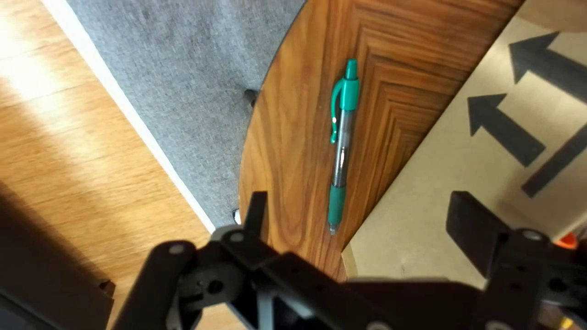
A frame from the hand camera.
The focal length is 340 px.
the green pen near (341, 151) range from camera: 22.4 cm
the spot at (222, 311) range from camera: 202.5 cm
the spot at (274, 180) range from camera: 23.9 cm
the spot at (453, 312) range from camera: 8.4 cm
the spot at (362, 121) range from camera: 21.7 cm
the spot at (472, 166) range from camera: 18.2 cm
